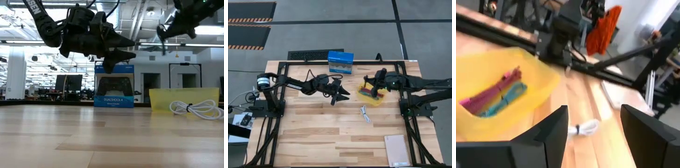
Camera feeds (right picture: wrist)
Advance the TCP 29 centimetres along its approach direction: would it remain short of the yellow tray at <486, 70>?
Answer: No.
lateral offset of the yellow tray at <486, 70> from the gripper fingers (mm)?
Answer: left 183
